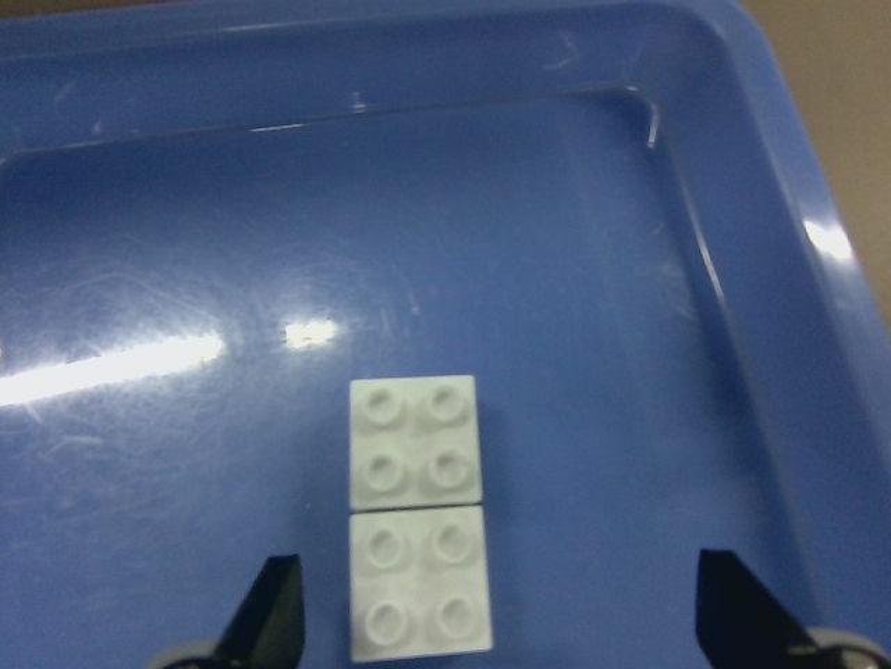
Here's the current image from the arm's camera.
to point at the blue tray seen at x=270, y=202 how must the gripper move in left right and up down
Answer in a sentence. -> The move is 6.8 cm to the left and 9.4 cm up.
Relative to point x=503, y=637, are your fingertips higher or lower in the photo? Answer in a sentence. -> The fingertips are higher in the photo.
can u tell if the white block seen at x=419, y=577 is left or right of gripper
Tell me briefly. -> Looks like left.
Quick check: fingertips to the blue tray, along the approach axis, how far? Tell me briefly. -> 5.3 cm forward.
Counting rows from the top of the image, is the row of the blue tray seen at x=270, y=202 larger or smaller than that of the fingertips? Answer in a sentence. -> The row number is smaller for the blue tray seen at x=270, y=202.
